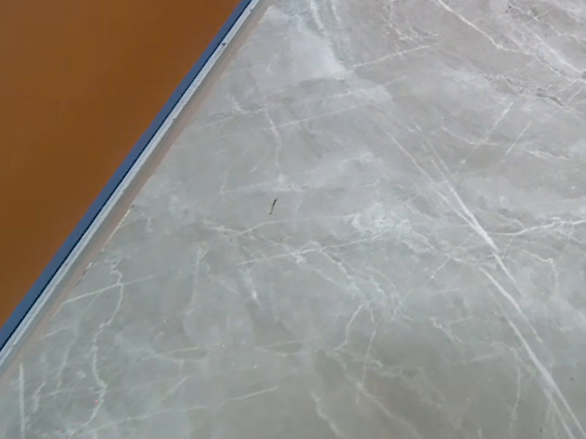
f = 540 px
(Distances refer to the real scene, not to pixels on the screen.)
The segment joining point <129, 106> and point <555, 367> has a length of 28.1 centimeters.
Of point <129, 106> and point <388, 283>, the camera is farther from point <129, 106>.
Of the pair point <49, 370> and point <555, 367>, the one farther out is point <49, 370>.
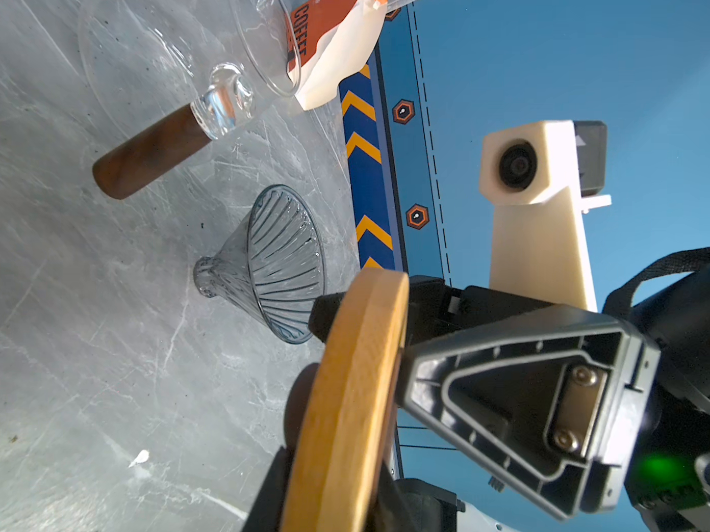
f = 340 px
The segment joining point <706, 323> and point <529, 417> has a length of 10.7 centimeters.
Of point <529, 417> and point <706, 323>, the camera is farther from point <706, 323>.
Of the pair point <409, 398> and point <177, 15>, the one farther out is point <177, 15>.
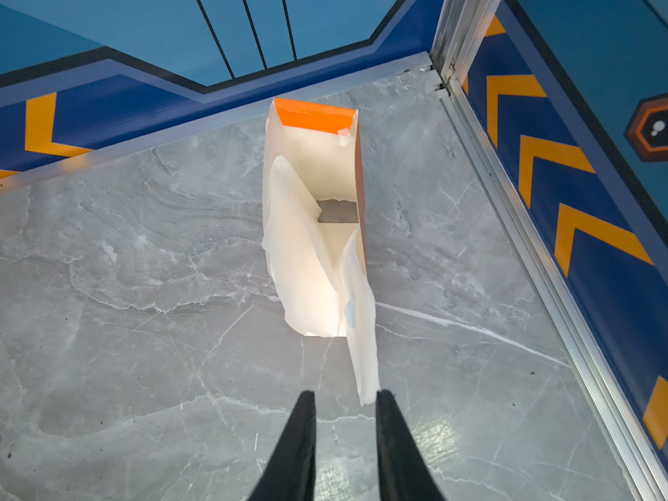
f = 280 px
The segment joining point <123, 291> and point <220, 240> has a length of 9.8 centimeters.
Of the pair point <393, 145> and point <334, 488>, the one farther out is point <393, 145>.
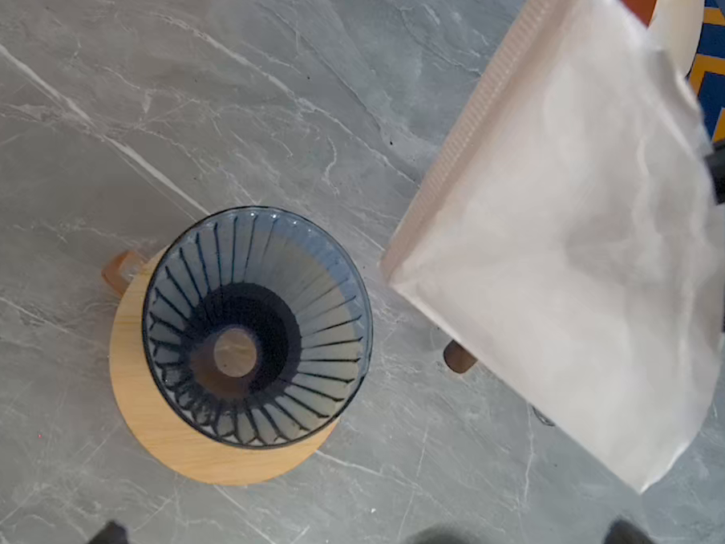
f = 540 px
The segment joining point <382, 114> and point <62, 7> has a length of 25.8 centimeters.
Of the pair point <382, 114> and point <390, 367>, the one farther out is point <382, 114>.
